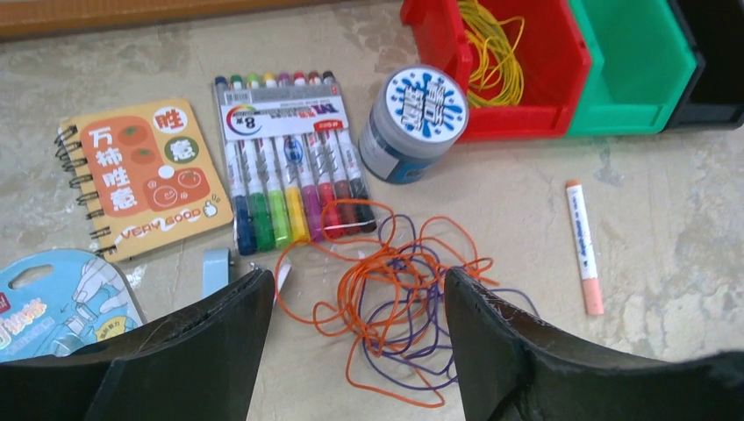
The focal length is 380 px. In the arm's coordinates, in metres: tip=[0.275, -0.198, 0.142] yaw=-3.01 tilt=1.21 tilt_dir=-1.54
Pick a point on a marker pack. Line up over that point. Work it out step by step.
Marker pack: pixel (293, 166)
Going straight down, the gripper lands at: (319, 313)
Error right in the image: about -0.027 m
Error up in the image: about 0.103 m
Image right, in the arm's axes = (cos(yaw), sin(yaw)) = (cos(-3.01), sin(-3.01)) = (-0.991, -0.131)
Image up, in the arm's axes = (-sin(yaw), cos(yaw)) = (0.131, -0.991)
Move = error right * image right + error up * image up = -0.027 * (-0.991, -0.131) + 0.103 * (0.131, -0.991) = (0.040, -0.099) m
Goal = tip + move = (0.275, -0.198) + (0.040, -0.099) = (0.315, -0.297) m
Distance to move = sqrt(0.040^2 + (-0.099)^2) = 0.107 m
Lined up already (within 0.02 m)? 0.107 >= 0.02, so no
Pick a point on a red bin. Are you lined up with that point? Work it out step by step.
Red bin: pixel (554, 56)
Going straight down, the gripper lands at: (319, 313)
Error right in the image: about 0.185 m
Error up in the image: about 0.217 m
Image right, in the arm's axes = (cos(yaw), sin(yaw)) = (cos(-3.01), sin(-3.01)) = (-0.991, -0.131)
Image up, in the arm's axes = (-sin(yaw), cos(yaw)) = (0.131, -0.991)
Move = error right * image right + error up * image up = 0.185 * (-0.991, -0.131) + 0.217 * (0.131, -0.991) = (-0.155, -0.239) m
Goal = tip + move = (0.275, -0.198) + (-0.155, -0.239) = (0.120, -0.437) m
Distance to move = sqrt((-0.155)^2 + (-0.239)^2) = 0.285 m
Lined up (within 0.02 m)? 0.285 >= 0.02, so no
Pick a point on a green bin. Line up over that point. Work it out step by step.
Green bin: pixel (644, 63)
Going straight down, the gripper lands at: (319, 313)
Error right in the image: about 0.304 m
Error up in the image: about 0.243 m
Image right, in the arm's axes = (cos(yaw), sin(yaw)) = (cos(-3.01), sin(-3.01)) = (-0.991, -0.131)
Image up, in the arm's axes = (-sin(yaw), cos(yaw)) = (0.131, -0.991)
Move = error right * image right + error up * image up = 0.304 * (-0.991, -0.131) + 0.243 * (0.131, -0.991) = (-0.269, -0.281) m
Goal = tip + move = (0.275, -0.198) + (-0.269, -0.281) = (0.006, -0.479) m
Distance to move = sqrt((-0.269)^2 + (-0.281)^2) = 0.389 m
Lined up already (within 0.02 m)? 0.389 >= 0.02, so no
